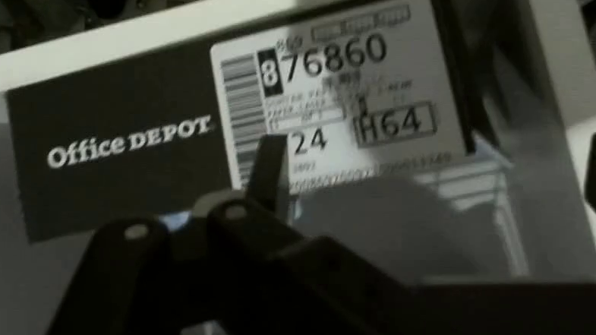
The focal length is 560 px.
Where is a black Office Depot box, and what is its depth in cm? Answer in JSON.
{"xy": [137, 131], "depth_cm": 25.9}
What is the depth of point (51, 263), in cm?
37.9
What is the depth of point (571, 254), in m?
0.286
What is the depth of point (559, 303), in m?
0.091
